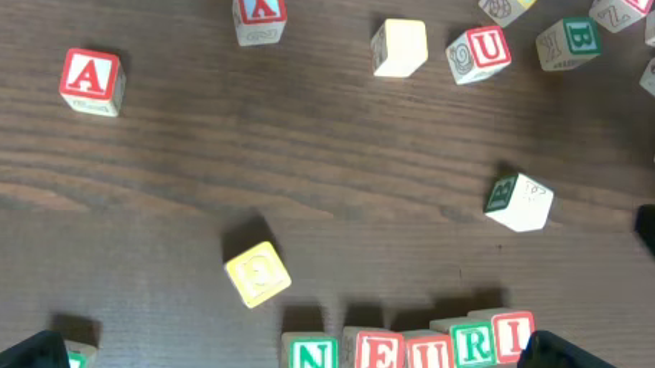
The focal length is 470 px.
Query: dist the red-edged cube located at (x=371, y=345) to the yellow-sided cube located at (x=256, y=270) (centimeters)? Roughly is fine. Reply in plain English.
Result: The straight-line distance between the red-edged cube located at (x=371, y=345) and the yellow-sided cube located at (x=256, y=270) is 8 cm.
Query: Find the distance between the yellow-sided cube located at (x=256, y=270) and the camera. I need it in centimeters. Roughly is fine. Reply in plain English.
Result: The depth of the yellow-sided cube located at (x=256, y=270) is 28 cm.
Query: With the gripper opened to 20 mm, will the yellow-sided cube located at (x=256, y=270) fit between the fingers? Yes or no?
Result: No
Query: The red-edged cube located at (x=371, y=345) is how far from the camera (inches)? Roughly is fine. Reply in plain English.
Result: The distance between the lens and the red-edged cube located at (x=371, y=345) is 11 in.
